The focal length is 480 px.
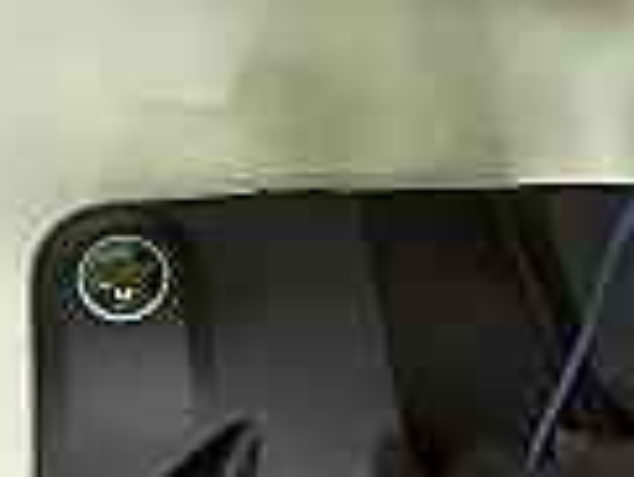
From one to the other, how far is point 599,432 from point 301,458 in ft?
0.853

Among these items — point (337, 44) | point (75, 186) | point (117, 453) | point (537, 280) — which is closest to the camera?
point (117, 453)

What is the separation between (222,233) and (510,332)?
0.268 meters

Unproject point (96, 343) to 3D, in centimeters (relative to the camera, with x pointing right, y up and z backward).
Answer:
(-13.2, -6.3, -28.9)

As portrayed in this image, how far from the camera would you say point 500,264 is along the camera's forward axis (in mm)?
444

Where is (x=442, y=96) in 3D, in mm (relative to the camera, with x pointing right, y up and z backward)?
(208, 235, -781)

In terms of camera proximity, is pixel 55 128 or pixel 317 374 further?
pixel 55 128

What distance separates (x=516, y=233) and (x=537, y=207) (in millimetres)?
33

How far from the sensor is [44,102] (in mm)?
572

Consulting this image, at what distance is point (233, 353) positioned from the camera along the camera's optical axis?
31.2 cm

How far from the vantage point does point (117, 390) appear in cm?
28.8

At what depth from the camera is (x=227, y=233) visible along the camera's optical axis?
33.1cm

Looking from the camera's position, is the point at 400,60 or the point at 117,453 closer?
the point at 117,453

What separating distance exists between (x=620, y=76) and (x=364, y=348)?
940mm

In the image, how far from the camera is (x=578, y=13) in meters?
0.933

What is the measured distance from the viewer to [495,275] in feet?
1.435

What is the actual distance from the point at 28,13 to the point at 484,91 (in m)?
0.681

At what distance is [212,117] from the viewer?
0.637 metres

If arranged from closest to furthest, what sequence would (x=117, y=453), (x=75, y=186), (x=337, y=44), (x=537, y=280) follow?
(x=117, y=453) → (x=537, y=280) → (x=75, y=186) → (x=337, y=44)

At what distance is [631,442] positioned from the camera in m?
0.381

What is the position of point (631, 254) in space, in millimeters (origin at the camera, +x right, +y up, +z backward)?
(303, -15, -451)

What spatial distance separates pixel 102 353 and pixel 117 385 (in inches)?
0.83

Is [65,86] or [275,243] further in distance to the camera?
[65,86]
